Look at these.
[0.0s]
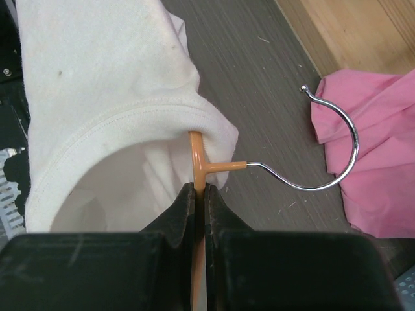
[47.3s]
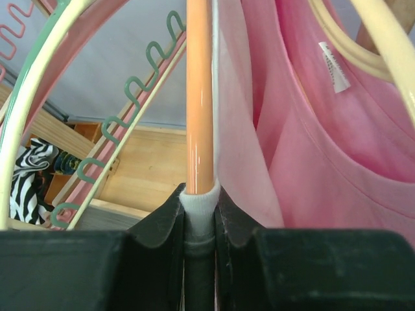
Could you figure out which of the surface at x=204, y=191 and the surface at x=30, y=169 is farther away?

The surface at x=30, y=169 is more distant.

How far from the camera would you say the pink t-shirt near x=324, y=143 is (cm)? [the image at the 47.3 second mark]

17.8 centimeters or so.

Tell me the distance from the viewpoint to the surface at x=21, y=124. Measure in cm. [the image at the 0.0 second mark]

About 38.5 centimeters.

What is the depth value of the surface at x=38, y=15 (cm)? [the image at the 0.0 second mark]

Close to 16.1 centimeters.

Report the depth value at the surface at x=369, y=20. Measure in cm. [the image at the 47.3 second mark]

About 10.8 centimeters from the camera.

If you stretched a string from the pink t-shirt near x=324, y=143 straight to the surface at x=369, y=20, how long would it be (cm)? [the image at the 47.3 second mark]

Close to 8.7 centimeters.

